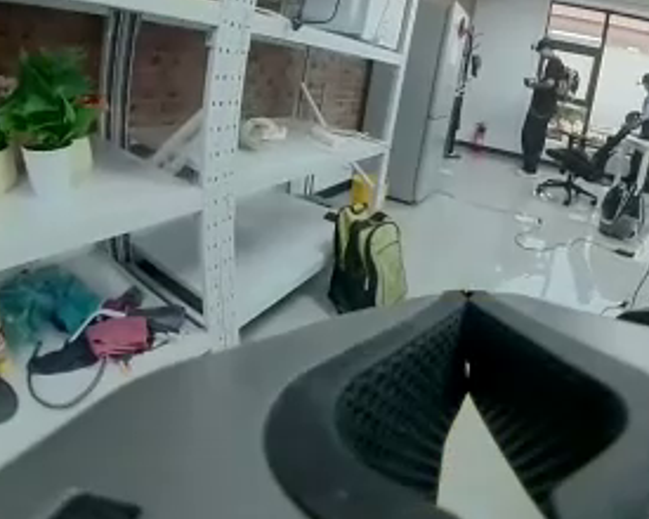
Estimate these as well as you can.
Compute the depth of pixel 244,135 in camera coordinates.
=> In camera coordinates, pixel 244,135 has a depth of 117 cm.
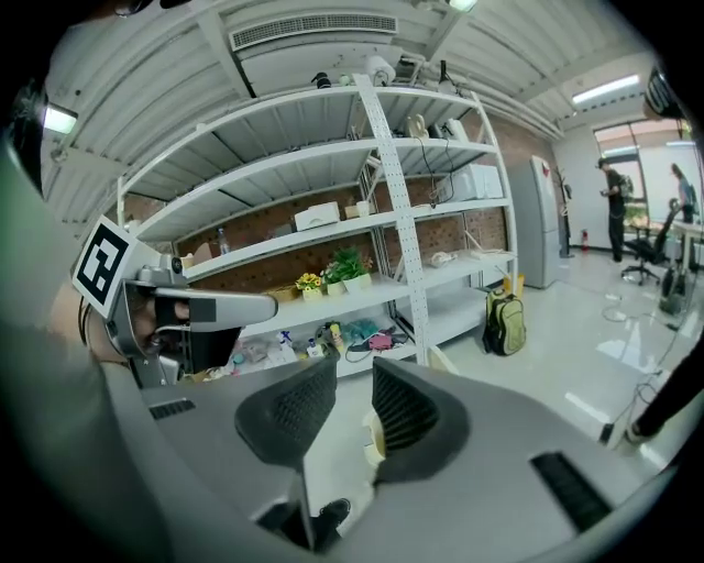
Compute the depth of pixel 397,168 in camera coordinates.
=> In camera coordinates, pixel 397,168 has a depth of 79 cm.
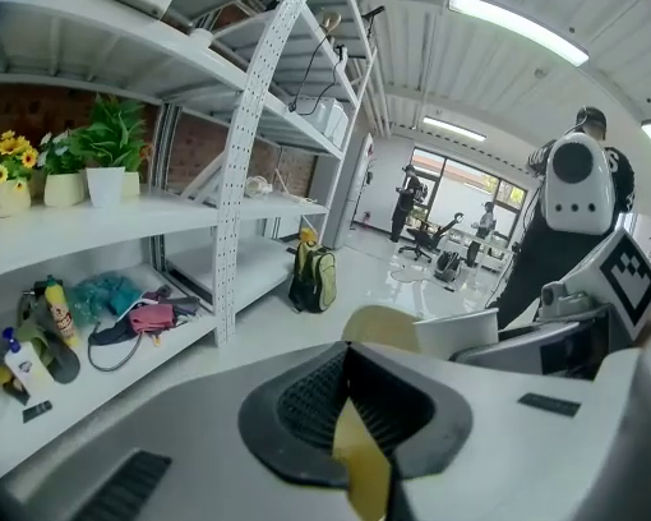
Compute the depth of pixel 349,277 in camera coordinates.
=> In camera coordinates, pixel 349,277 has a depth of 186 cm.
